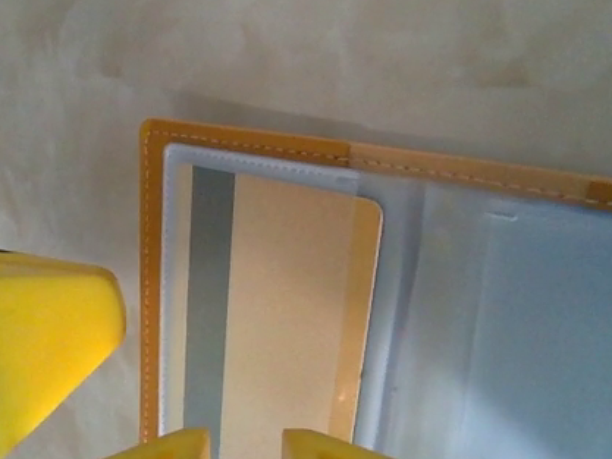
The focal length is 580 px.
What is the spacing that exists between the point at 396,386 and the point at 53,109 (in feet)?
0.458

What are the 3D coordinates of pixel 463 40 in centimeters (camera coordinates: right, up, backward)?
(2.7, 3.3, -10.5)

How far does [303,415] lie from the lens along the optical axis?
0.137 metres

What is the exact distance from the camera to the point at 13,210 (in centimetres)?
20.8

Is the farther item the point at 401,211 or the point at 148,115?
the point at 148,115

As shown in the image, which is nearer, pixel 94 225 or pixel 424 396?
pixel 424 396

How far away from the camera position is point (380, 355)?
4.76 inches

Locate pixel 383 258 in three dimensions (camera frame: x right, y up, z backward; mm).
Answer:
(15, -6, -119)

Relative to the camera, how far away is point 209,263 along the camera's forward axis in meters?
0.150

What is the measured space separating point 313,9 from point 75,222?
0.109 meters

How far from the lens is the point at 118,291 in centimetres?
12.2

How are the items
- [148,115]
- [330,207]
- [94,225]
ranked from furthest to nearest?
[94,225]
[148,115]
[330,207]

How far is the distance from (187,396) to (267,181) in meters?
0.071

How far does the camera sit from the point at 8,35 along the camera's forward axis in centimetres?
19.4

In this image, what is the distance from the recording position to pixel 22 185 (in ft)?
0.661

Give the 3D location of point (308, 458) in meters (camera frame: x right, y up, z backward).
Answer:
(0.000, -0.031, -0.078)

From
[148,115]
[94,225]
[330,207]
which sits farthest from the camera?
[94,225]

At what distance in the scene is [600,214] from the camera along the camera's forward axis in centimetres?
9.5

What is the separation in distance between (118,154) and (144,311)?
0.155 feet

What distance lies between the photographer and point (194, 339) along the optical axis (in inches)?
6.23

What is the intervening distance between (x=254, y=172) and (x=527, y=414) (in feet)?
0.248

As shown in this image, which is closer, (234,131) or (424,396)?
(424,396)

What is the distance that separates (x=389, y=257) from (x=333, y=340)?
0.078ft
